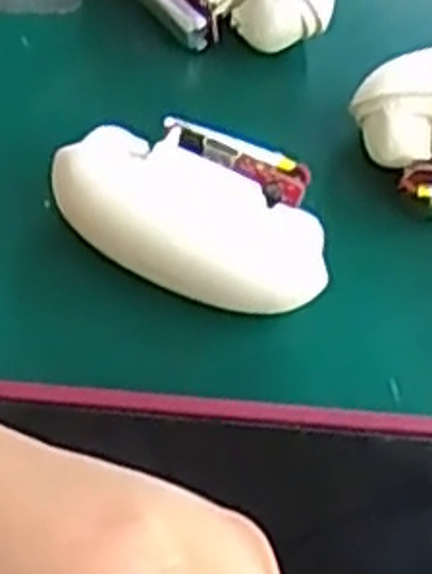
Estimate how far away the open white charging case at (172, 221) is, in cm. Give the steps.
Edges: (61, 148), (314, 300)
True size ≈ 7.0 cm
Apparent size = sqrt((314 - 61)^2 + (300 - 148)^2) = 295 px
Focal length ≈ 1110 px
Depth = focal length * true size / apparent size = 1110 * 7.0 / 295 = 26.3 cm
